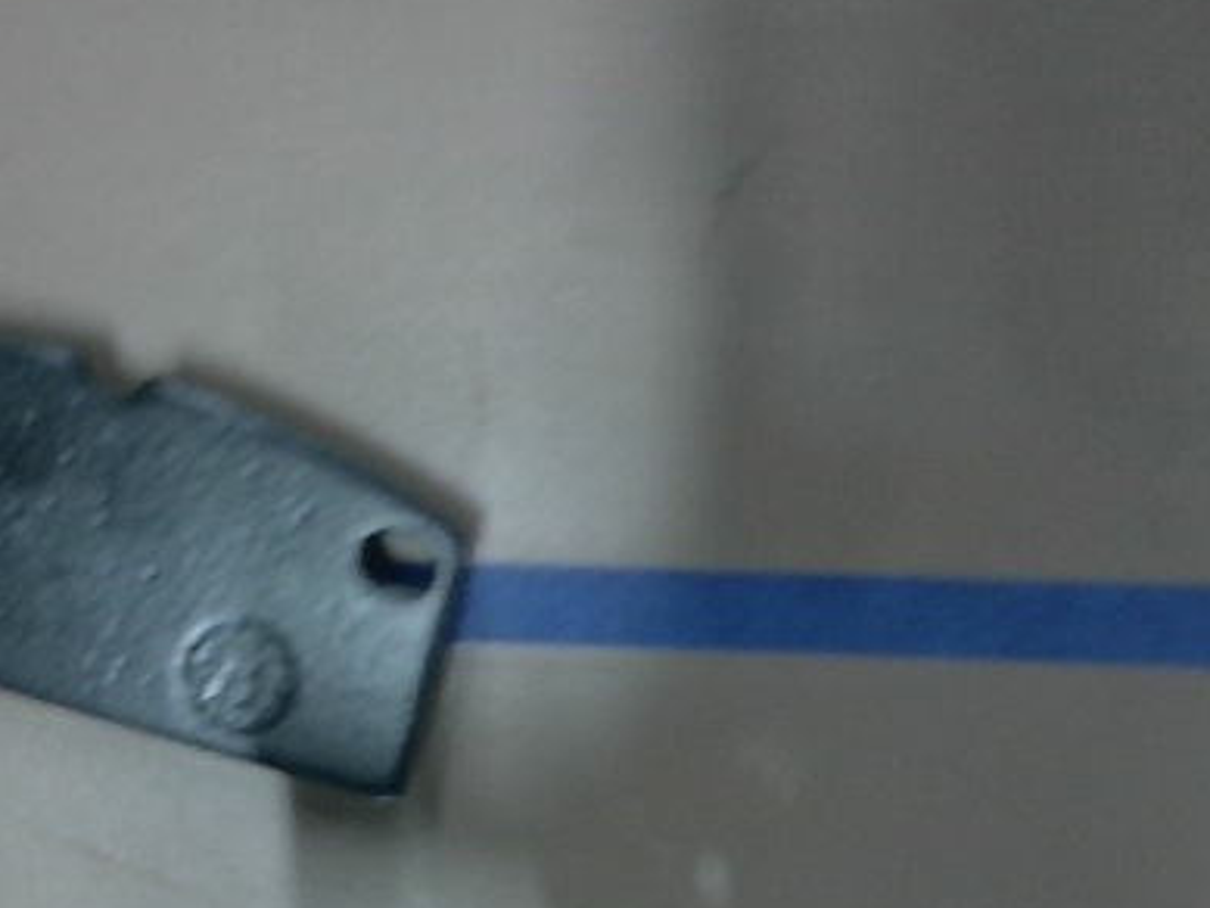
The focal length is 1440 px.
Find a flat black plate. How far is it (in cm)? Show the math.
Pixel: (82, 561)
Edges: (34, 697), (127, 381)
Size in the image = sqrt((127 - 34)**2 + (697 - 381)**2) = 329 px
Actual size ~ 3.9 cm
Distance = focal length * actual size / size in the image = 1440 * 3.9 / 329 = 17.1 cm
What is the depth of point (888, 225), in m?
0.168
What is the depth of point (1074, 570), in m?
0.172
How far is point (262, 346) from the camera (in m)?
0.174
